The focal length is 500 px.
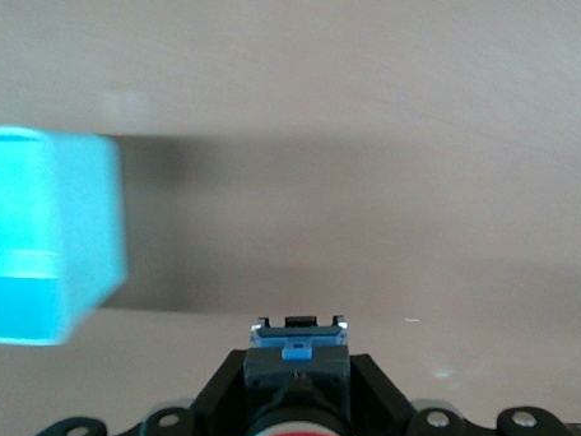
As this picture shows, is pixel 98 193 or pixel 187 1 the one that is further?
pixel 98 193

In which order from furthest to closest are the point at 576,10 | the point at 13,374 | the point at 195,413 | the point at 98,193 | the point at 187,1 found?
the point at 13,374 → the point at 98,193 → the point at 187,1 → the point at 576,10 → the point at 195,413

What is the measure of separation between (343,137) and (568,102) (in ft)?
0.406

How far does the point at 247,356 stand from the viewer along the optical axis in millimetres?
130

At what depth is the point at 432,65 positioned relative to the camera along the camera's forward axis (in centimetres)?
25.9

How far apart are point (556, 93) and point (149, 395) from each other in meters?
0.309

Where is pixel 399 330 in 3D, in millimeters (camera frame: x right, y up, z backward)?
(66, -67, -295)

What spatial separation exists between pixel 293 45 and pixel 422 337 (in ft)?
0.609

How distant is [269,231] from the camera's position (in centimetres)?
29.8

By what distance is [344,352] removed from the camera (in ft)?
0.424

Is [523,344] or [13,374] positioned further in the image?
[13,374]

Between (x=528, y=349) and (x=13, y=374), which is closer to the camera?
(x=528, y=349)

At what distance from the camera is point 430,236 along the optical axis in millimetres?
280

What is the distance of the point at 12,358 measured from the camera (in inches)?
13.85

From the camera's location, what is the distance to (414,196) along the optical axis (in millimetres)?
277

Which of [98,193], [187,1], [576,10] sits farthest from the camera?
[98,193]

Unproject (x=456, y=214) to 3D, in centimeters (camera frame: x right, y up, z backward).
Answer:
(9.5, 0.2, -27.4)

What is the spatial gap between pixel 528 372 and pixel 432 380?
56mm

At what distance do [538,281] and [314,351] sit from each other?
0.644 ft

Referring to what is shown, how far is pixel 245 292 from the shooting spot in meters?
0.309

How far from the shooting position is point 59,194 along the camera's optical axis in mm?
262

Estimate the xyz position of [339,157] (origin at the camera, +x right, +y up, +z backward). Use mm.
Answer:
(28, 35, -280)
